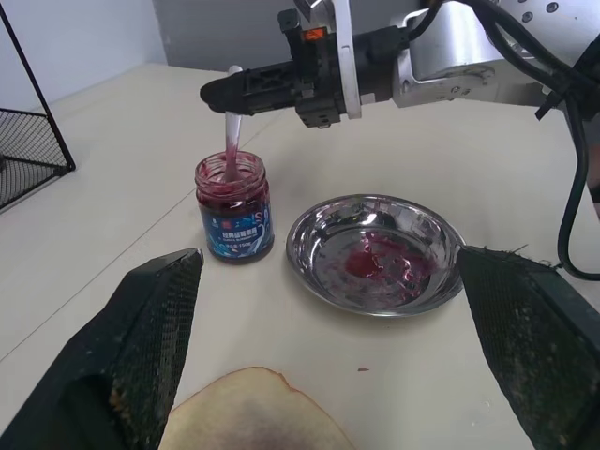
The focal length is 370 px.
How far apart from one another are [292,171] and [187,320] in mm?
339

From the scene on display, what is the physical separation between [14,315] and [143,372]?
0.903 ft

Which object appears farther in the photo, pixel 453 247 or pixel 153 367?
pixel 453 247

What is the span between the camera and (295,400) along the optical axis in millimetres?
205

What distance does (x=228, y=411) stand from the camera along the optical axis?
7.93 inches

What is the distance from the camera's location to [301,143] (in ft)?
1.536

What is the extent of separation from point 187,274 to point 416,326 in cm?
20.6

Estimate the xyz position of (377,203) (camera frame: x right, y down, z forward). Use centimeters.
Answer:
(6.8, -2.1, 32.7)

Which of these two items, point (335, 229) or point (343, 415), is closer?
point (343, 415)

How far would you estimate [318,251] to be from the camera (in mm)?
309

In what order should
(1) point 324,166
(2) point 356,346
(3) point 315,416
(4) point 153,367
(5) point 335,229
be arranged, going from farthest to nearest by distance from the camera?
(1) point 324,166
(5) point 335,229
(2) point 356,346
(3) point 315,416
(4) point 153,367

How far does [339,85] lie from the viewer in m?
0.242

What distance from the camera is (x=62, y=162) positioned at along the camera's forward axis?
1.455 feet

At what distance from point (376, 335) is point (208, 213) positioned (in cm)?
14.9

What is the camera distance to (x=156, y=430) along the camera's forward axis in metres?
0.069

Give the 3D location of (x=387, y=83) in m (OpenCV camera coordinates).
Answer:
(0.058, -0.095, 0.244)

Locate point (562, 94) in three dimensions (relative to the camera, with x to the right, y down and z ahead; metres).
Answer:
(0.148, -0.076, 0.207)

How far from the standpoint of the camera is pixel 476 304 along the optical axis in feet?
0.300

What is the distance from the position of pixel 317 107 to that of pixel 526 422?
220 millimetres

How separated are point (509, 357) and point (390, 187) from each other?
0.323m

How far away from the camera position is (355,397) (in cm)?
21.7

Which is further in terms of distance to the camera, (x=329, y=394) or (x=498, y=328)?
(x=329, y=394)

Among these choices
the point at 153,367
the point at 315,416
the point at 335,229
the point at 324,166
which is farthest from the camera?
the point at 324,166
